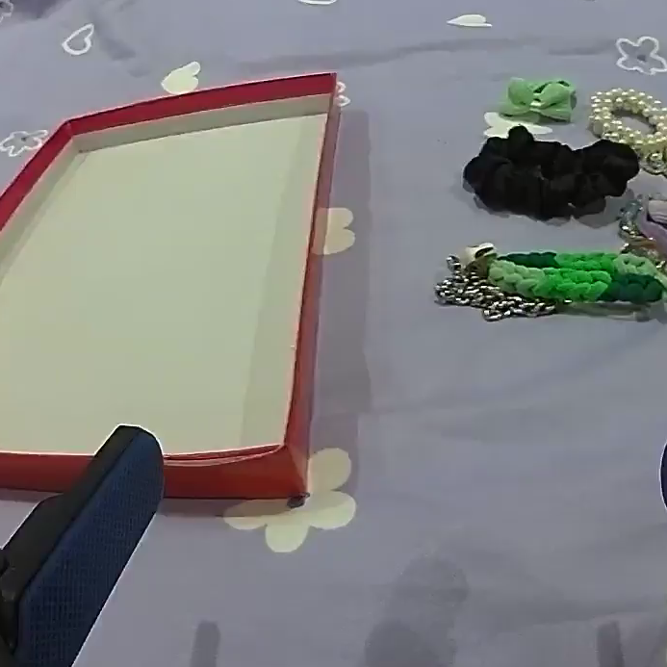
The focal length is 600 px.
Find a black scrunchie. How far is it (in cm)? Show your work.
Pixel: (524, 174)
Endpoints: (468, 163), (625, 187)
Size in pixels = √((625 - 468)² + (187 - 163)²) = 159 px
Physical size ≈ 8.3 cm
Depth = focal length × physical size / size in pixels = 600 × 8.3 / 159 = 31.3 cm
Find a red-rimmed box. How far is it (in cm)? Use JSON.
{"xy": [139, 278], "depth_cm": 27.8}
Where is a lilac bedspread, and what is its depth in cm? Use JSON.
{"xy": [475, 665], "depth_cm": 13.2}
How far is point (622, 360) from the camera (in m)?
0.216
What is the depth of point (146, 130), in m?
0.390
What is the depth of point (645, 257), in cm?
26.8
